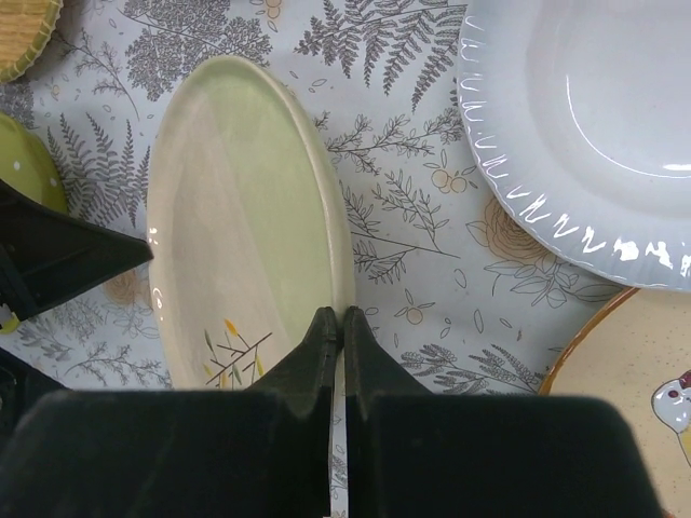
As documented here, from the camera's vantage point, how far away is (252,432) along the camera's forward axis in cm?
3.3

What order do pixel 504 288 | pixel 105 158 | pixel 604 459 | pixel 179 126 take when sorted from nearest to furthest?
pixel 604 459, pixel 504 288, pixel 179 126, pixel 105 158

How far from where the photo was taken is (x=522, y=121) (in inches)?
7.11

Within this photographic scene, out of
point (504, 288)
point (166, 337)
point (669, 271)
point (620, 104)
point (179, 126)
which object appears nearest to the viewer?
point (669, 271)

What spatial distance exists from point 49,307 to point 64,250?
0.034m

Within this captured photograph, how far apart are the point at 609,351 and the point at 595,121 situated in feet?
0.338

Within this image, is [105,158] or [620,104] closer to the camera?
[620,104]

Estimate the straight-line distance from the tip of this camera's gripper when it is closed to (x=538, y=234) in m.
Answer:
0.092

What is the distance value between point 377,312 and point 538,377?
91 millimetres

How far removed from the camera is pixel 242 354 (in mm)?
238

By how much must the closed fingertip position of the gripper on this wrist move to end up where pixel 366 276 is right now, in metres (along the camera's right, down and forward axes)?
(0.013, -0.012, 0.099)

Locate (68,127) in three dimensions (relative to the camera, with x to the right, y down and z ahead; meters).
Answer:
(-0.218, -0.107, 0.330)

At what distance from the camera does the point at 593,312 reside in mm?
205

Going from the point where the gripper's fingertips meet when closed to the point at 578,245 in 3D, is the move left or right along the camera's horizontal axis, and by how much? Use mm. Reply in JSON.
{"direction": "right", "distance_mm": 97}

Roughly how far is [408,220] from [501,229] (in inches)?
1.93

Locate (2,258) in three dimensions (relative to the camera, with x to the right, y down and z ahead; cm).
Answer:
(-18.0, -0.3, 21.9)

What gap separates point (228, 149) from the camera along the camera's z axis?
216mm

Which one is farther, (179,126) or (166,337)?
(166,337)

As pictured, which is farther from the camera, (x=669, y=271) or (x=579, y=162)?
(x=579, y=162)

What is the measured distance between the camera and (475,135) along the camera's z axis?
0.182 meters

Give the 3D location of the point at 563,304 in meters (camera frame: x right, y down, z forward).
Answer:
(0.108, 0.020, 0.210)

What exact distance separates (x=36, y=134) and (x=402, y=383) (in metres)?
0.393

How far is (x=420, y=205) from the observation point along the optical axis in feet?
0.760

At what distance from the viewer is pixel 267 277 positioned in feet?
0.699

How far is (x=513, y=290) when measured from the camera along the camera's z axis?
0.715ft

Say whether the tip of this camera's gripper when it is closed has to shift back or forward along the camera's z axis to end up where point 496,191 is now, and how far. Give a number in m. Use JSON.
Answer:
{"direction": "forward", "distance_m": 0.032}

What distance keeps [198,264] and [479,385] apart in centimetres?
17.7
